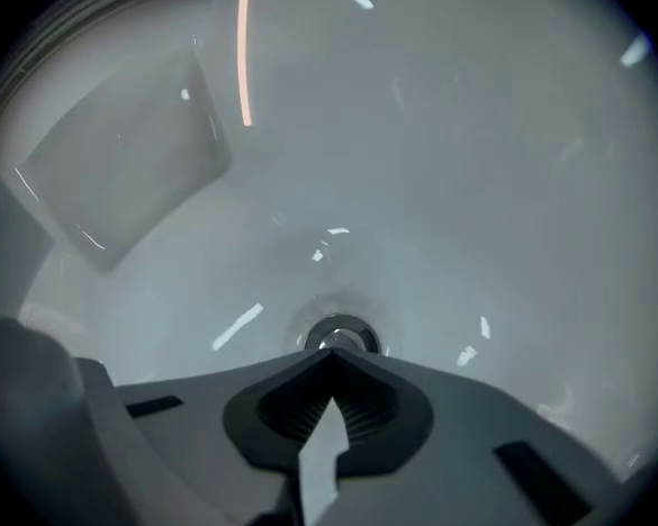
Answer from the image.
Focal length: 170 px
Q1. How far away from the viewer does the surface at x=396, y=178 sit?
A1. It's roughly 34.1 centimeters from the lens.

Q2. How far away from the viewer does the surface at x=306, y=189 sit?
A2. It's roughly 34.6 centimeters from the lens.

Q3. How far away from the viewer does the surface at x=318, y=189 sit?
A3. It's roughly 34.5 centimeters from the lens.

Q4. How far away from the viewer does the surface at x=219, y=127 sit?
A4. It's roughly 33.2 centimeters from the lens.

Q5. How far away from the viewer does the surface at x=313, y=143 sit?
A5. It's roughly 35.1 centimeters from the lens.

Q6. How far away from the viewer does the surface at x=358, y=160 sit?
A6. It's roughly 34.7 centimeters from the lens.

